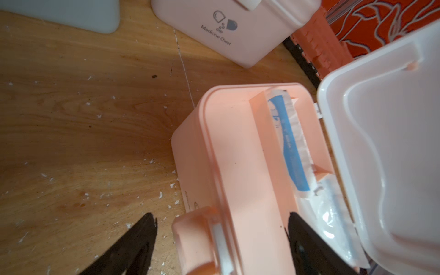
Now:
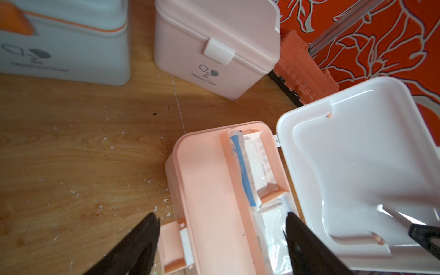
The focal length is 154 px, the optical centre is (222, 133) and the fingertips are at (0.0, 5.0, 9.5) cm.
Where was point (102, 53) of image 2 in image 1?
out of view
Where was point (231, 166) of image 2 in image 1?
[266, 139]
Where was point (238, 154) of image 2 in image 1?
[283, 121]
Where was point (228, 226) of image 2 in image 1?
[264, 216]
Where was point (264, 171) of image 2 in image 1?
[307, 147]
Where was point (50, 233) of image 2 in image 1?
[12, 232]
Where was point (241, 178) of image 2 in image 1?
[284, 155]
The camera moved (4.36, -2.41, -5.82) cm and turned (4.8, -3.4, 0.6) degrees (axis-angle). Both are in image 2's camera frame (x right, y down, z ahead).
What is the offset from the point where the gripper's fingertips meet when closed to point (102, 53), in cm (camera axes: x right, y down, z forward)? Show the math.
Same point in image 1: out of view, so can't triangulate
Depth by eye ≈ 20.7 cm
Right of the camera ≈ -16.2 cm
Down from the camera ≈ -10.0 cm
Offset = (right, down, depth) − fingertips = (-16.2, -10.0, 20.7) − (0.0, 5.0, 9.5) = (-16.2, -15.0, 11.2) cm
Between the fingers? no
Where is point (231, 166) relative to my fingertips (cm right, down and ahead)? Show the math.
Same point in image 1: (266, 139)
Lens distortion: small
With the camera's turn undone = (266, 139) rotated by (-4.8, 3.4, -0.6) degrees = (277, 152)
Parallax in x = 277 − 231 = 46 px
Pixels from centre = 277 − 222 = 55 px
Depth = (focal length × move right − pixels from centre × move ahead) ÷ parallax = (154 × 4.36 − 55 × (-5.82)) ÷ 46 = (671.44 − (-320.1)) ÷ 46 = 991.54 ÷ 46 = 21.6 cm
Right of the camera ≈ 1.2 cm
Down from the camera ≈ 4.3 cm
Offset = (right, down, depth) − fingertips = (1.2, 4.3, 21.6) − (0.0, 5.0, 9.5) = (1.2, -0.7, 12.1) cm
Between the fingers? no
